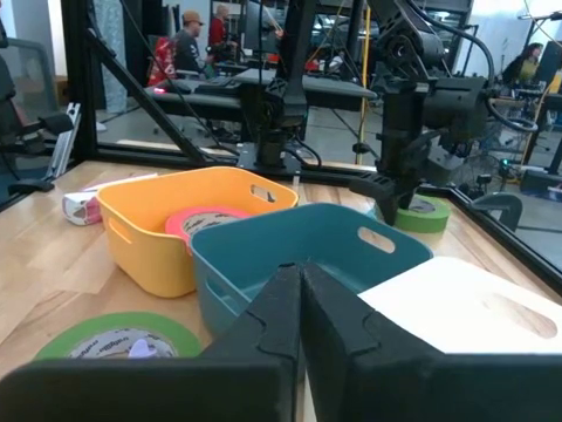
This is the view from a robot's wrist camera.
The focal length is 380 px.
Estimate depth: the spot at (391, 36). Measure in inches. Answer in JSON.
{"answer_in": 20.7}
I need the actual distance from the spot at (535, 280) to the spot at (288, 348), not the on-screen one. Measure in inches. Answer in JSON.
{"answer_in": 21.1}
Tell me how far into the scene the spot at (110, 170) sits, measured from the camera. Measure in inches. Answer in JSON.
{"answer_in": 27.0}
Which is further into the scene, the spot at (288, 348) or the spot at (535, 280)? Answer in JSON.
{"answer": "spot at (535, 280)"}
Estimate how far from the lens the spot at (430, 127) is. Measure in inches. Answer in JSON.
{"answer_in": 20.2}
